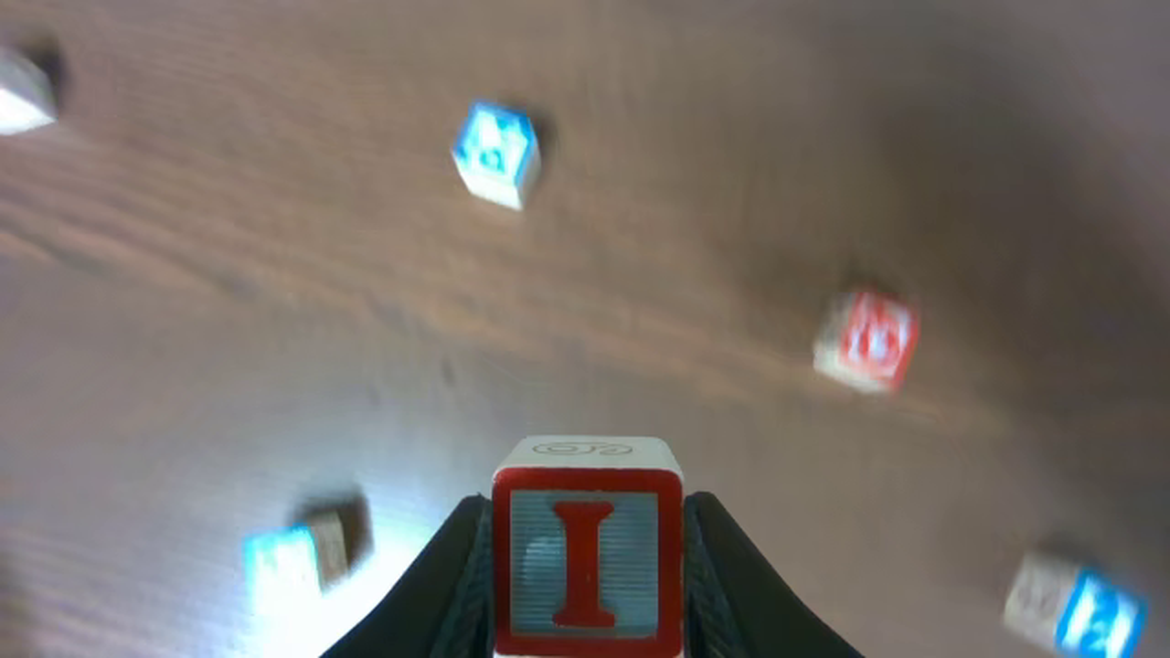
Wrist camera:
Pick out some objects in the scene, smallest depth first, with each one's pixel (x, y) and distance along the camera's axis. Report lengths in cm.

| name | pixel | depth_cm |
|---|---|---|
| blue and white block | [1064, 607] | 25.0 |
| blue and white block | [287, 569] | 25.5 |
| red and white block | [867, 342] | 26.0 |
| blue and white block | [496, 152] | 27.6 |

